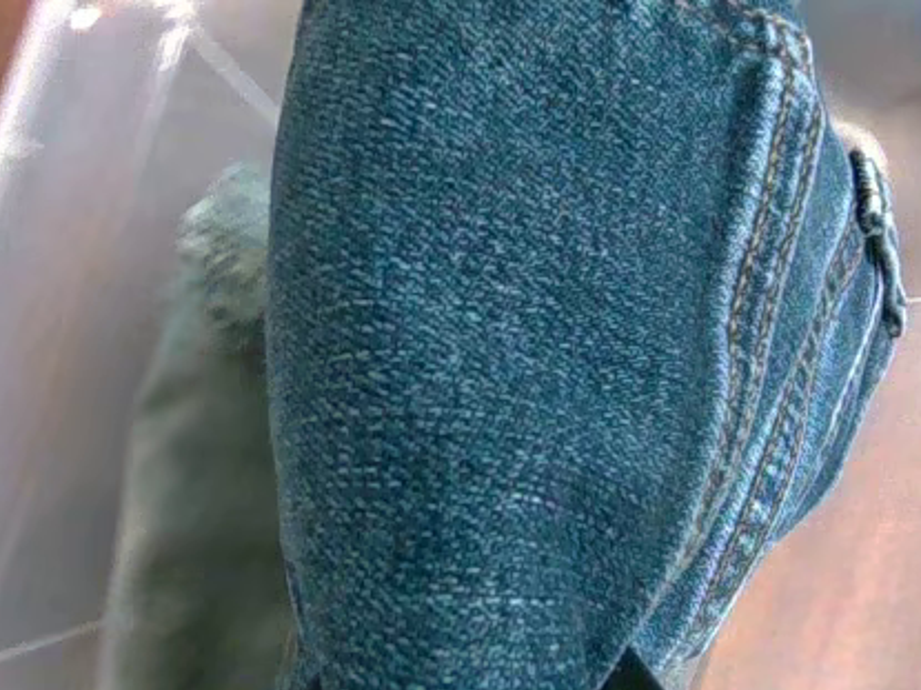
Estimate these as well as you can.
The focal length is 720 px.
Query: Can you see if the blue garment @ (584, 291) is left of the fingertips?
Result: No.
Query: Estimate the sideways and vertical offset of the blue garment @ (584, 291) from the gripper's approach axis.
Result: Right by 12 mm, up by 47 mm.
